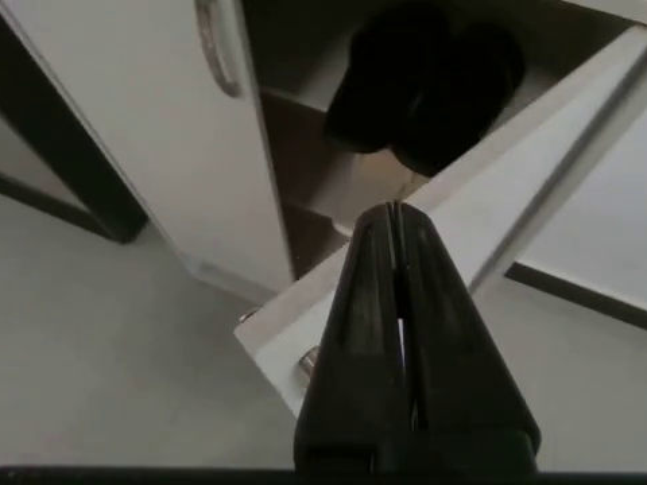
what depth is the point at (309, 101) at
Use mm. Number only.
495
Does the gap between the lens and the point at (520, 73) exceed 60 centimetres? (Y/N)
N
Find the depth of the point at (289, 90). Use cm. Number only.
50.3
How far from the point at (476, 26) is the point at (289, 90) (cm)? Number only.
22.2
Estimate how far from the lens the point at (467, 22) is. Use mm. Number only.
505
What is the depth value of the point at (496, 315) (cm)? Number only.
97.4
